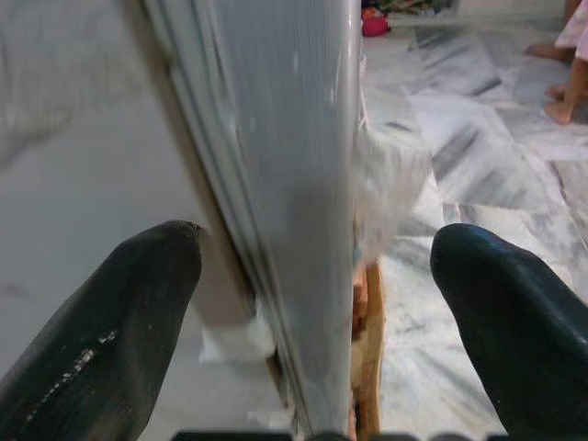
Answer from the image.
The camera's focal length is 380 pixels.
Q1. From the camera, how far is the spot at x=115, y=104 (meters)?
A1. The depth is 0.079 m.

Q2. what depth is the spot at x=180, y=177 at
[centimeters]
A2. Roughly 9.5 cm.

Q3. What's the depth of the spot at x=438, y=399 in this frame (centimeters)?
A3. Depth: 77.1 cm.

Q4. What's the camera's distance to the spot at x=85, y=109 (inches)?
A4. Looks like 3.1 in.

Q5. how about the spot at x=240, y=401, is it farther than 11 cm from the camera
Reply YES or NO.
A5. YES

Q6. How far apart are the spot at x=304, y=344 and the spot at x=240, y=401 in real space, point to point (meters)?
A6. It's about 0.080 m.

